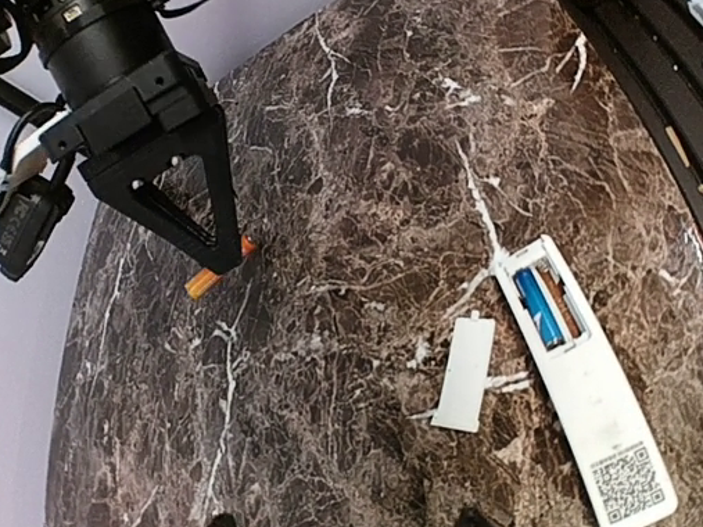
The 3D distance between the spot at (235, 182) and the spot at (626, 113) comes to 35.8 centimeters.
The distance from the camera to the spot at (390, 276) is 30.4 centimeters.
Of the spot at (372, 99) and the spot at (294, 101), the more distant from the viewpoint is the spot at (294, 101).
Along the camera's viewing axis, the spot at (626, 113) is 24.8 centimeters out.
From the spot at (681, 348) to the spot at (390, 276) it is 18.0 centimeters.
Along the camera's viewing axis, the spot at (235, 182) is 46.5 centimeters out.
